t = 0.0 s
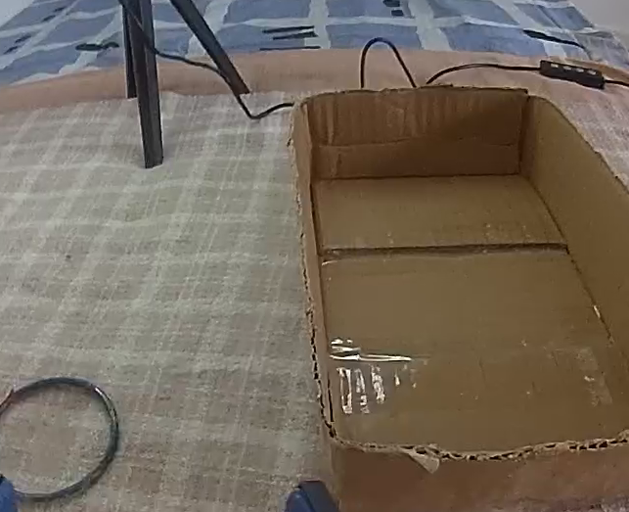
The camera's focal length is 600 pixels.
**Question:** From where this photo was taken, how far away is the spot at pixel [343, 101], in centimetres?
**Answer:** 37.9 cm

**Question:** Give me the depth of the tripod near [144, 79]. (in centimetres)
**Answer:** 44.8 cm

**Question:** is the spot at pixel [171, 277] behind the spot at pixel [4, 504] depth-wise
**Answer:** yes

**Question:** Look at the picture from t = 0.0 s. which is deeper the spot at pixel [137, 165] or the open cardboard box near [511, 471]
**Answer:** the spot at pixel [137, 165]

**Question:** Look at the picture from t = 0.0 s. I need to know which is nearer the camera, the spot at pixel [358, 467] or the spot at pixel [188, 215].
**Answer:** the spot at pixel [358, 467]

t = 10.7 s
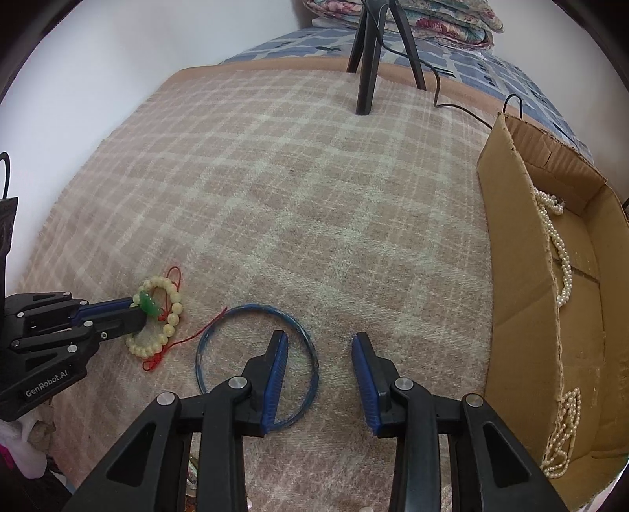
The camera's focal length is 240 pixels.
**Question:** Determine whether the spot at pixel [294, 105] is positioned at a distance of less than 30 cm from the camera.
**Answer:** yes

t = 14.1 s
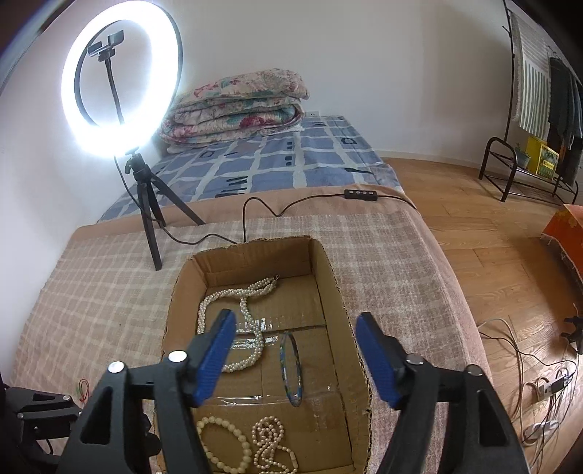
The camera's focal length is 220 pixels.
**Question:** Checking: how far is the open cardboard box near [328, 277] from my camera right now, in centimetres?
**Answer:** 23.3 cm

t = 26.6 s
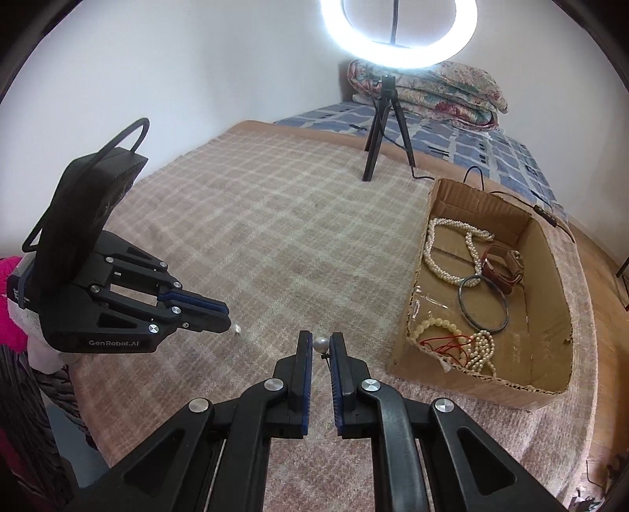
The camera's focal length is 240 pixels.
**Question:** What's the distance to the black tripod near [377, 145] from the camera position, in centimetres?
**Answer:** 37.2 cm

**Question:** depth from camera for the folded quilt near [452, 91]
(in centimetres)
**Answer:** 68.8 cm

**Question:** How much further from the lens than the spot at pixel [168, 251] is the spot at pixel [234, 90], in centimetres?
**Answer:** 25.5 cm

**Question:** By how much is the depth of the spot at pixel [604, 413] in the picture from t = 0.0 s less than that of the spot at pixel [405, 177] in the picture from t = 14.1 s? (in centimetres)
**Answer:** 94.9 cm

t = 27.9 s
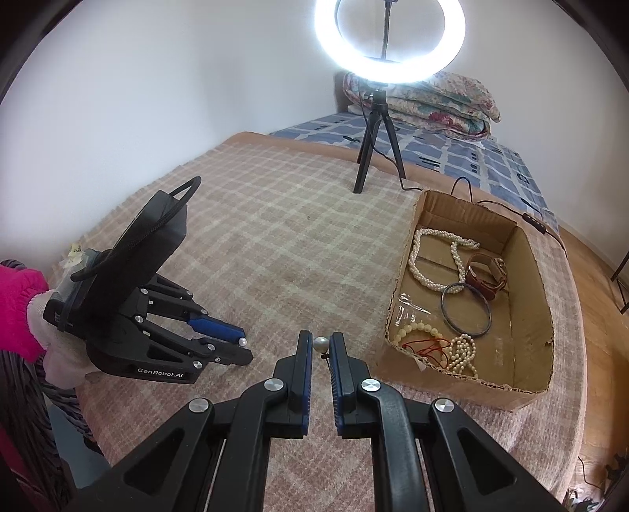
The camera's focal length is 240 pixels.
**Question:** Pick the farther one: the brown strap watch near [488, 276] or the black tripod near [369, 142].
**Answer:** the black tripod

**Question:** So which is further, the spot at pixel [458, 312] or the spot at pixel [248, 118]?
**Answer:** the spot at pixel [248, 118]

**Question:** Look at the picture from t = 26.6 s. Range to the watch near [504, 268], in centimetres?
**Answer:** 24.5 cm

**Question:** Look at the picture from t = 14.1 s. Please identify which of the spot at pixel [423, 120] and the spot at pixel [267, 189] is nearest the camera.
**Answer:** the spot at pixel [267, 189]

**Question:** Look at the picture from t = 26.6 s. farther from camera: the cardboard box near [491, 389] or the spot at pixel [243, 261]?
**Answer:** the spot at pixel [243, 261]

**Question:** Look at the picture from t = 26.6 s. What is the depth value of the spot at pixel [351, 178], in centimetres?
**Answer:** 39.1 cm

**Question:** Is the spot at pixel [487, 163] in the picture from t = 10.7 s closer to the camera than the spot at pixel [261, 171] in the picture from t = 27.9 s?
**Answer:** yes

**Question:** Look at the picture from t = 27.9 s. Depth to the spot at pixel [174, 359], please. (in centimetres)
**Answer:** 13.4 cm

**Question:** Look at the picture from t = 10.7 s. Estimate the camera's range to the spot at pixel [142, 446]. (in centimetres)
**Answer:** 4.5 cm

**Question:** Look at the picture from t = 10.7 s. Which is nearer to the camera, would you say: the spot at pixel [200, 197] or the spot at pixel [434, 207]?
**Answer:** the spot at pixel [434, 207]

